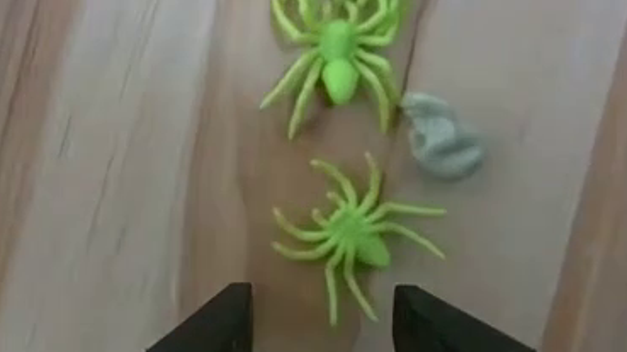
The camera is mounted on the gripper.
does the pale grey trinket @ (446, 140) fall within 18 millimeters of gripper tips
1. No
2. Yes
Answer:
1
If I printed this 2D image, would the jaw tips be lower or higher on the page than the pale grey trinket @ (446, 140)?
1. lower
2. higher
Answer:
1
